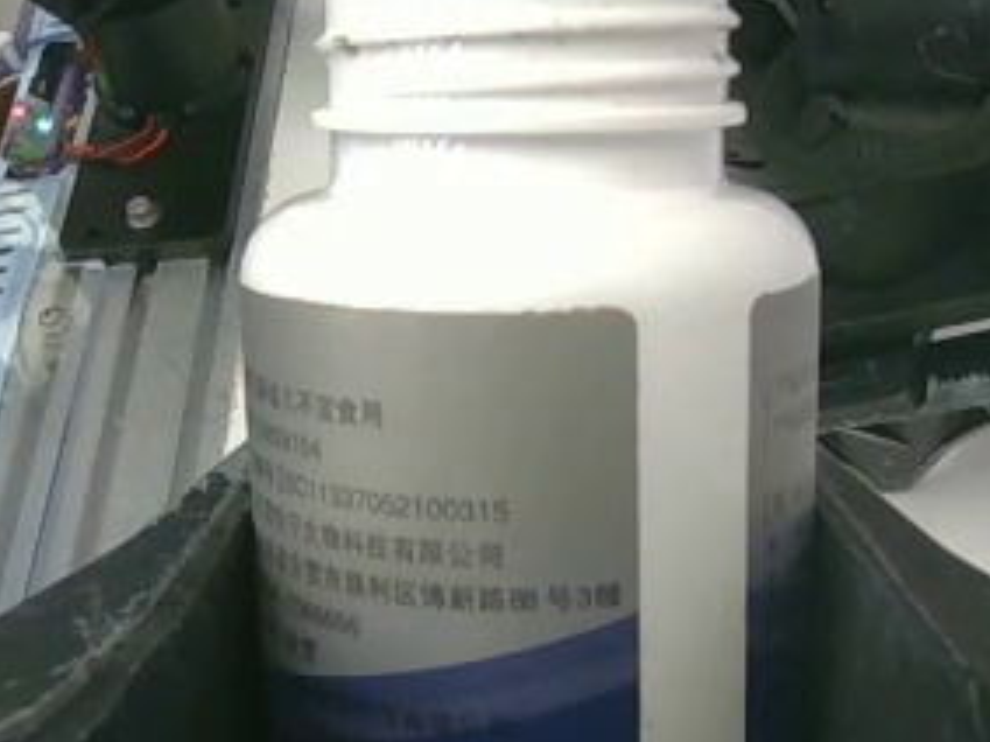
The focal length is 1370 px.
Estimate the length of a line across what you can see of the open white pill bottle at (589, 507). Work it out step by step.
Actual size ≈ 4.6 cm
Endpoints: (253, 507), (813, 507)
Size in pixels = 813 - 253 = 560 px
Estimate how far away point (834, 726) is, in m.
0.112
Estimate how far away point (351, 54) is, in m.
0.105
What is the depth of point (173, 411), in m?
0.495
